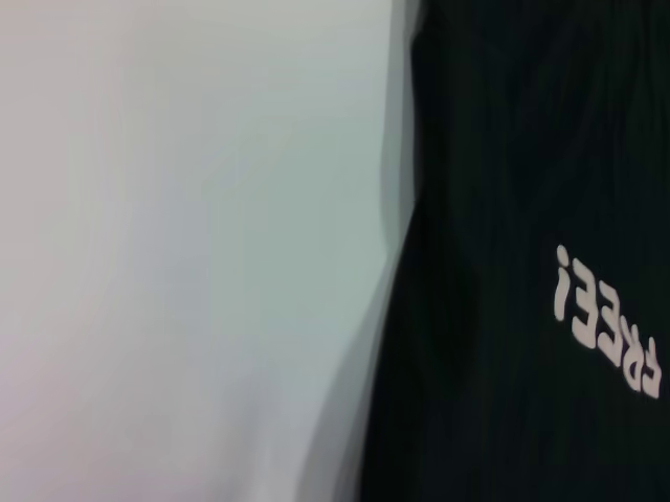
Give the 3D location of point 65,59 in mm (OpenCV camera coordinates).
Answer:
(-71, -53, 175)

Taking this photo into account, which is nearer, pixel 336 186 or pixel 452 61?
pixel 336 186

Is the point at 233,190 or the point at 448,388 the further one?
the point at 448,388

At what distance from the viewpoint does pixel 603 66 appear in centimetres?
50.6

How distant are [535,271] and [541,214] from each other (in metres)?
0.04

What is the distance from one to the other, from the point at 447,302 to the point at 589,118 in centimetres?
26.3

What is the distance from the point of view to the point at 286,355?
21.2 centimetres

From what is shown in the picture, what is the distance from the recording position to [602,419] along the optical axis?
382 millimetres

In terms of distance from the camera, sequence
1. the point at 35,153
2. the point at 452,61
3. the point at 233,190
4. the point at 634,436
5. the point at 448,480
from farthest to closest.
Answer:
1. the point at 634,436
2. the point at 452,61
3. the point at 448,480
4. the point at 233,190
5. the point at 35,153

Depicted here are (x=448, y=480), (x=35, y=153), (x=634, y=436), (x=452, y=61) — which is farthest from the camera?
(x=634, y=436)

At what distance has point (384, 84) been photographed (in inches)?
11.29

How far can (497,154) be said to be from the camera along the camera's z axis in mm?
337

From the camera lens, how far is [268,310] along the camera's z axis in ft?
0.69

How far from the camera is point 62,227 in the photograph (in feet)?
0.54

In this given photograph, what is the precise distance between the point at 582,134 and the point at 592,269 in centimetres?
9.8

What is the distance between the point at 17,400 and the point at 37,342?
14 mm

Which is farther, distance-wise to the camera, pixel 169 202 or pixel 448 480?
pixel 448 480

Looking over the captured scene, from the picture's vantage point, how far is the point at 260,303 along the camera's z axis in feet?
0.68

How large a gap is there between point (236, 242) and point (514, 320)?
0.17 metres

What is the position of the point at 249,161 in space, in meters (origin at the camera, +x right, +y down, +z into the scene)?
(-0.027, -0.032, 0.217)

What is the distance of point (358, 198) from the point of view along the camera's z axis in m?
0.26

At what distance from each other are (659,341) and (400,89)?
323 millimetres

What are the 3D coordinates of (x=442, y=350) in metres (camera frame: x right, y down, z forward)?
(0.047, 0.040, 0.263)
